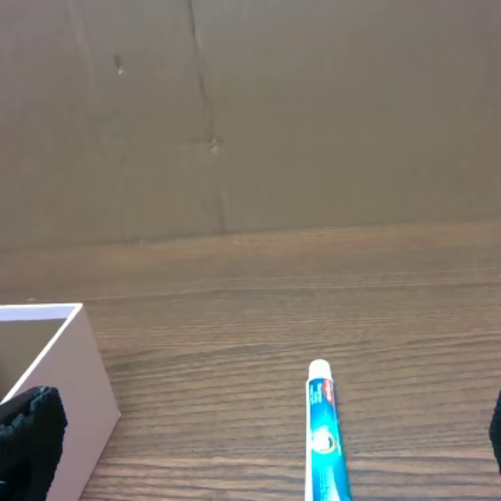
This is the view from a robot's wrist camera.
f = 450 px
Prompt: Would a gripper starting at the left edge of the image have less or more risk of hitting the box at x=22, y=347 than one at the right edge?
[1] more
[2] less
Response: 1

Prompt: If you stood opposite the camera facing the lens, which side is the box at x=22, y=347 on, left or right?
[1] right
[2] left
Response: 1

Prompt: To centre the toothpaste tube at x=326, y=466 by trimming the frame, which side should I trim, right or left?
[1] left
[2] right
Response: 1

